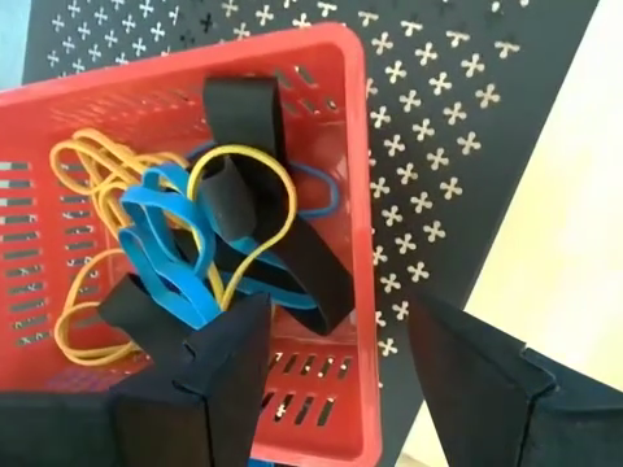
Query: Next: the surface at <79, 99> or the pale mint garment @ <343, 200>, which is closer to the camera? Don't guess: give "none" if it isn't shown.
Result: none
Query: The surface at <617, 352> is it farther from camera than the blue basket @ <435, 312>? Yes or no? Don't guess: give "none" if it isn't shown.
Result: none
Query: What depth does the camera see the surface at <86, 212> at (inches)?
Result: 7.2
Query: How far back from the lens is the red basket @ <24, 127> (inches)? Don't guess: give "none" if it isn't shown.
Result: 6.0
